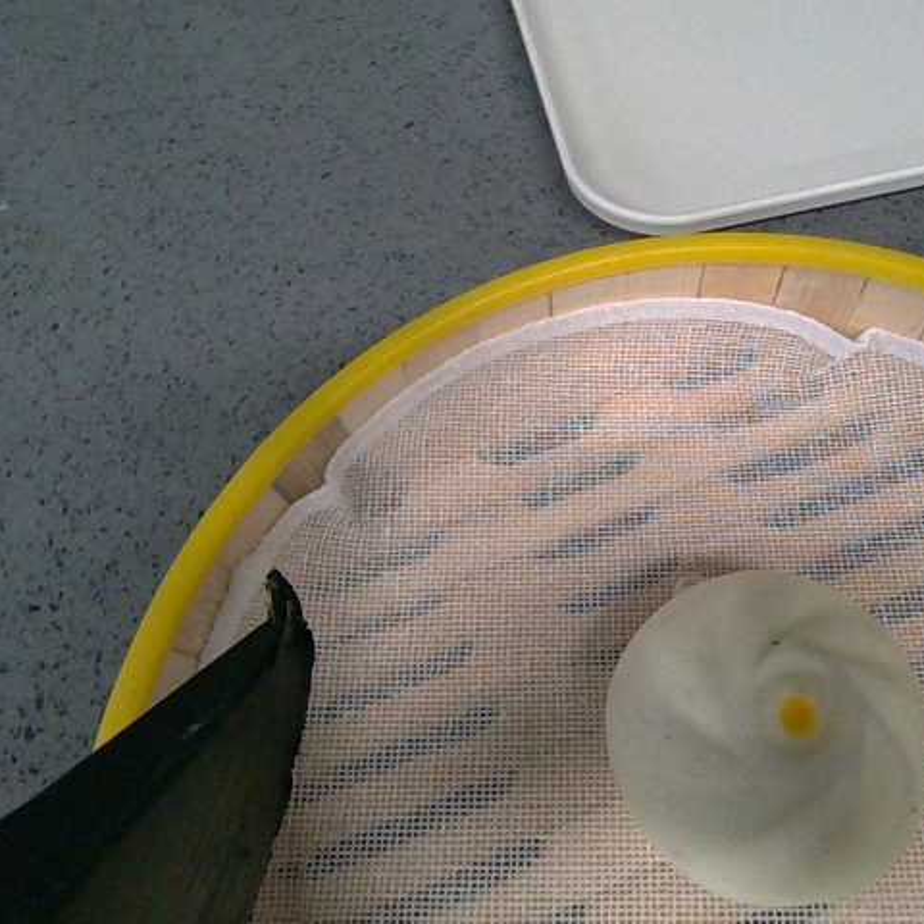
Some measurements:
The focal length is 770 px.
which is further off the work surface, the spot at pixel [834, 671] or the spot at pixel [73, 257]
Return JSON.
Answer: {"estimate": "spot at pixel [834, 671]"}
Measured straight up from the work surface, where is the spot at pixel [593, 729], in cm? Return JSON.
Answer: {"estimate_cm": 2.2}
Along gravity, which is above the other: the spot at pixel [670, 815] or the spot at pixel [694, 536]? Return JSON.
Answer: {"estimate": "spot at pixel [670, 815]"}
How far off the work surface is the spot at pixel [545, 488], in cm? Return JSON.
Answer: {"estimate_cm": 2.3}
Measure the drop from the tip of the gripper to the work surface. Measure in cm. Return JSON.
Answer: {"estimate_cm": 8.4}
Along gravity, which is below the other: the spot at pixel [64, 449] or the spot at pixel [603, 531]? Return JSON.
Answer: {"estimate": "spot at pixel [64, 449]"}
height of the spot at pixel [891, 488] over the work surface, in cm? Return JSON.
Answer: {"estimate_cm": 1.8}
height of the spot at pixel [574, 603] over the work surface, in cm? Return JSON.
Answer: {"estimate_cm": 2.2}
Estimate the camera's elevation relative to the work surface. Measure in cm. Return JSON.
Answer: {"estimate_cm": 18.6}
